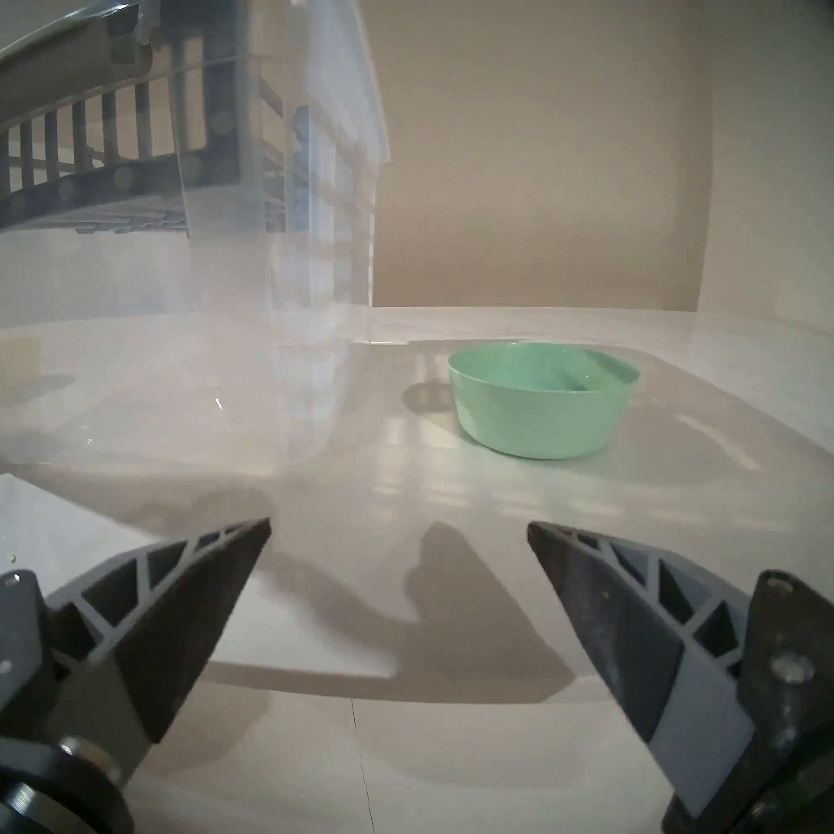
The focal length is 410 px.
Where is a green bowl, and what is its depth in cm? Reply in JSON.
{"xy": [543, 401], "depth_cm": 20.6}
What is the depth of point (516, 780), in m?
0.087
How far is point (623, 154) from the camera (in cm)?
98.3
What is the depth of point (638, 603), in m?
0.068
